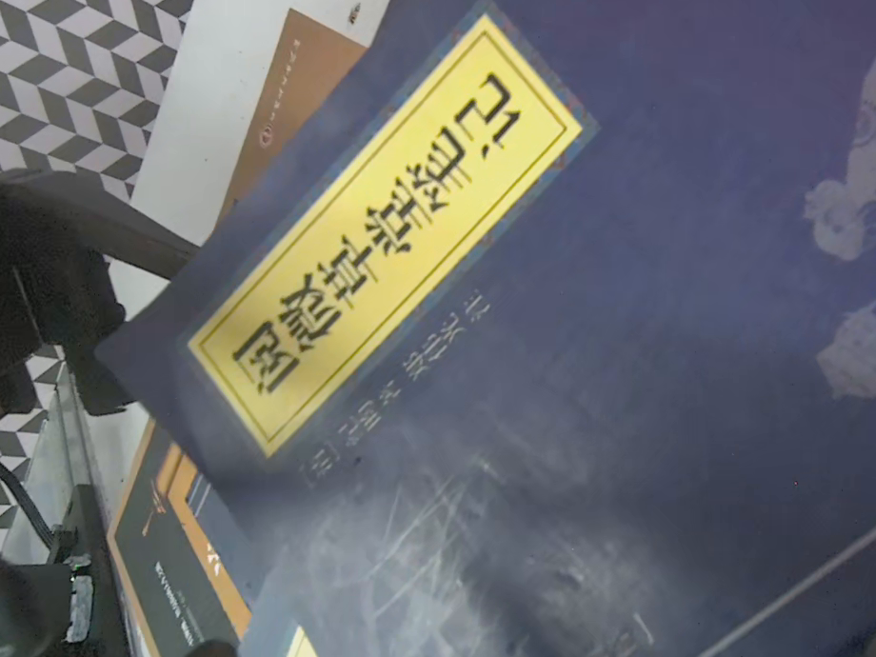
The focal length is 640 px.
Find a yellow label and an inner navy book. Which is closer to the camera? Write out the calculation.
Yellow label: at (474, 138), depth ≈ 12.0 cm
Inner navy book: at (836, 167), depth ≈ 9.6 cm
Comparison: 9.6 < 12.0
Closer: inner navy book
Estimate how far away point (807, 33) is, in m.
0.099
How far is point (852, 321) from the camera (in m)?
0.093
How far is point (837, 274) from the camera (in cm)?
9.4
